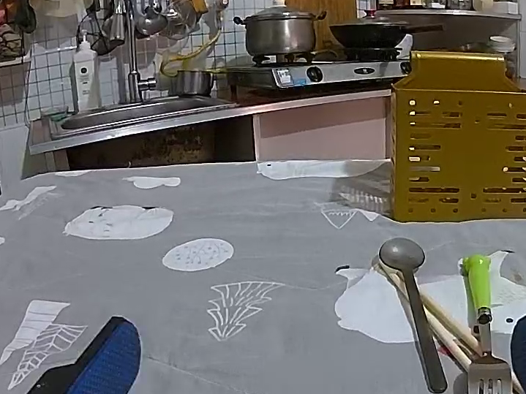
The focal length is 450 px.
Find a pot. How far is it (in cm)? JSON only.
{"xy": [282, 32], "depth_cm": 142.5}
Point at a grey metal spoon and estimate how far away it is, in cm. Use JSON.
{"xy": [415, 313], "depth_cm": 28.2}
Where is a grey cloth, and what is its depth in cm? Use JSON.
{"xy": [249, 300], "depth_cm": 31.1}
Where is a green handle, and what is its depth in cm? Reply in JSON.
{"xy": [478, 283], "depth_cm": 30.7}
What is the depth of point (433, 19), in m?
2.090
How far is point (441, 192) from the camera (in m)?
0.427
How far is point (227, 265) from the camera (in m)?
0.359
